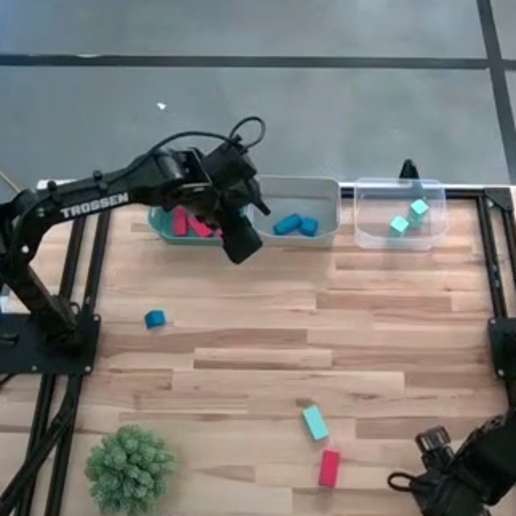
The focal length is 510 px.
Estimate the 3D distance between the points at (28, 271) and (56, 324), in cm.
19.8
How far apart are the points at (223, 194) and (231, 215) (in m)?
0.04
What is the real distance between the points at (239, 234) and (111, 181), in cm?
23.4
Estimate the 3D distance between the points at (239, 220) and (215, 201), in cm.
7.2
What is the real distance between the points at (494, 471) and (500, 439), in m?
0.05
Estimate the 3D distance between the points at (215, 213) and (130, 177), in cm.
16.7
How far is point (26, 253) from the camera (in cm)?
67.9
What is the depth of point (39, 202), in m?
0.67
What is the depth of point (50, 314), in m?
0.87
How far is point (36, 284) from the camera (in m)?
0.78
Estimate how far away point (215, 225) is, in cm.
87.7
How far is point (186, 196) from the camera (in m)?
0.75
